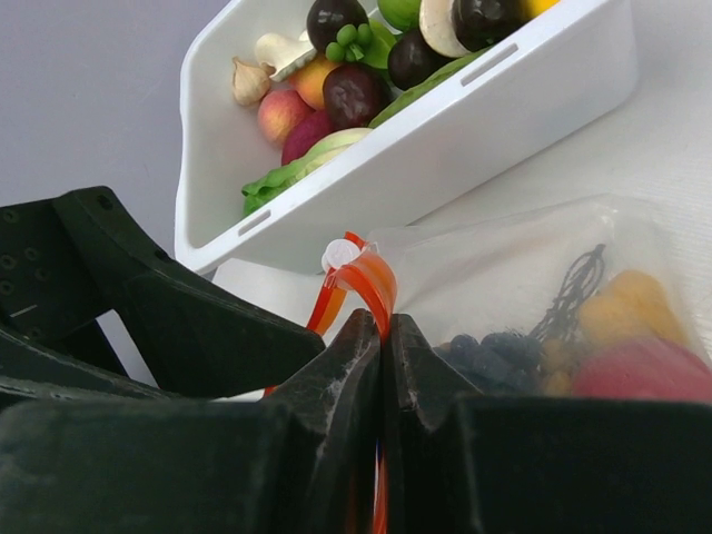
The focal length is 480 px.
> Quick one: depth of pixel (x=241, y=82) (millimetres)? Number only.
564
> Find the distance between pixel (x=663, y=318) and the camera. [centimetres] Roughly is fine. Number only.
30
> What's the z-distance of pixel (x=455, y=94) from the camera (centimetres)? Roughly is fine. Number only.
29
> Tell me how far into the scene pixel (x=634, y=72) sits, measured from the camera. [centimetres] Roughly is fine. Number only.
34
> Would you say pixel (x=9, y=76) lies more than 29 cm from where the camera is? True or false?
True
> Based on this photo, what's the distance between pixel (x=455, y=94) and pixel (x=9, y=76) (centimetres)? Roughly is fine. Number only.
49
